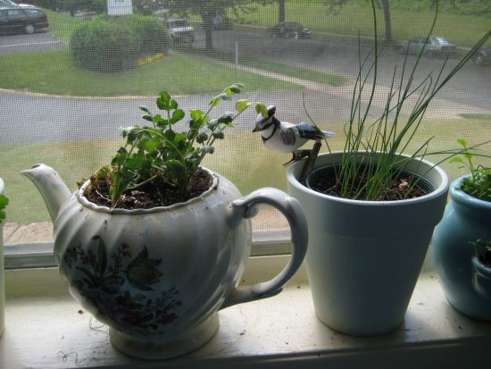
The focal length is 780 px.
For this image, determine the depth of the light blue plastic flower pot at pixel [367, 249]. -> Estimated at 64.9 cm.
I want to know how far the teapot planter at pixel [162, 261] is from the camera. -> Close to 58.6 cm.
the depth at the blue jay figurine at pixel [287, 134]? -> It's 68.0 cm away.
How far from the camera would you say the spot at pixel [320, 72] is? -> Close to 75.0 cm.
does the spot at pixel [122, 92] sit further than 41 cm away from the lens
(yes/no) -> yes
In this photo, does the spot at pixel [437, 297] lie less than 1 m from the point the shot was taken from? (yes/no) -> yes
